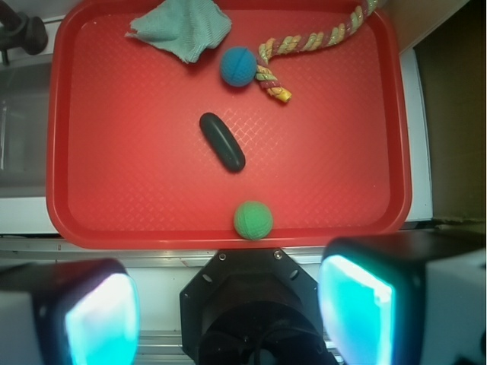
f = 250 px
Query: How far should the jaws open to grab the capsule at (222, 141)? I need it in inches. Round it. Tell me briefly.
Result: Approximately 1 inch.
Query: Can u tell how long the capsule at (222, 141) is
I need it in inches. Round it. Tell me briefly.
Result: around 3 inches
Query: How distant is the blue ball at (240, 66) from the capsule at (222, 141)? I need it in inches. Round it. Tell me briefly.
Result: Just about 3 inches.
